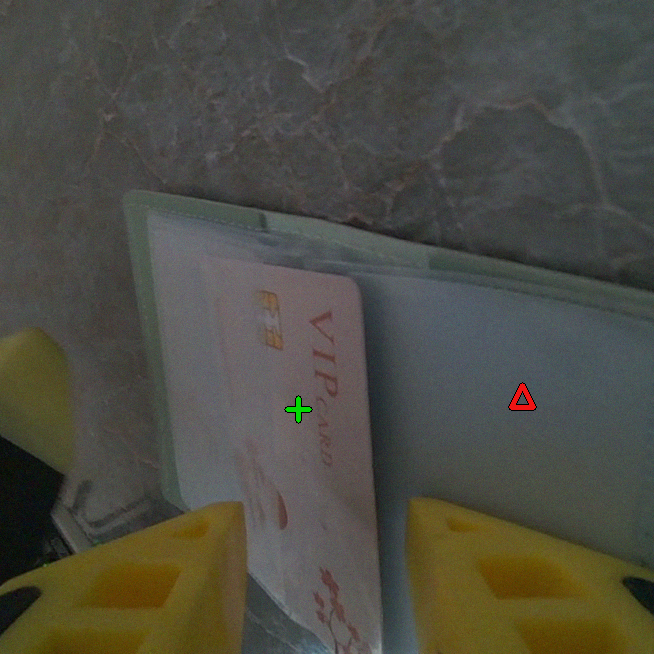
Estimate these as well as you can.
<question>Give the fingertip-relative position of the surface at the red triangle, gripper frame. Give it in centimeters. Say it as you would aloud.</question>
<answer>right: three centimetres, up: three centimetres, back: zero centimetres</answer>
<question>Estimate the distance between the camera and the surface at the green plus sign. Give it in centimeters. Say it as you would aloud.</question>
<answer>eleven centimetres</answer>
